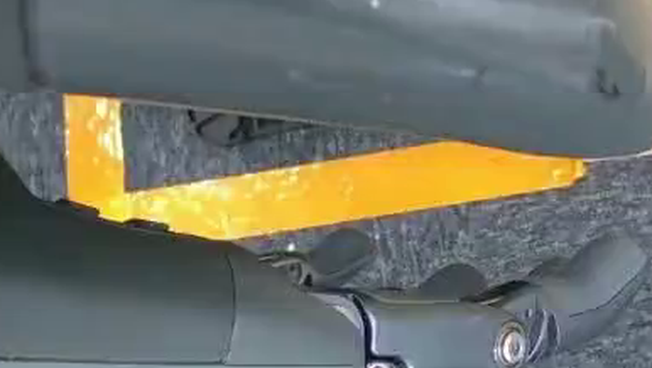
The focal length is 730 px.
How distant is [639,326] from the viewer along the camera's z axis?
25.60 inches

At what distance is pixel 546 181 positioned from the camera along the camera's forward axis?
68.7 centimetres

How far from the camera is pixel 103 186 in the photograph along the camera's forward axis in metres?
0.81

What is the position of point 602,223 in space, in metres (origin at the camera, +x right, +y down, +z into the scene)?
(0.264, 0.039, 0.669)

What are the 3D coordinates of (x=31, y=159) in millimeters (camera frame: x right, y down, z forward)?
(-309, -28, 841)

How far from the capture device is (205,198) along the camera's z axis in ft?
2.54

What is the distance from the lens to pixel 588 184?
67.7cm

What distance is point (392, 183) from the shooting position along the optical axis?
725 millimetres

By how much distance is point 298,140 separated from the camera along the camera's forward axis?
2.491 ft

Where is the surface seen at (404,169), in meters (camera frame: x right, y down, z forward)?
(0.080, -0.014, 0.724)

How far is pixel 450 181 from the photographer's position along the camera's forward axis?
0.71 meters

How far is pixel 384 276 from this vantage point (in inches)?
28.24
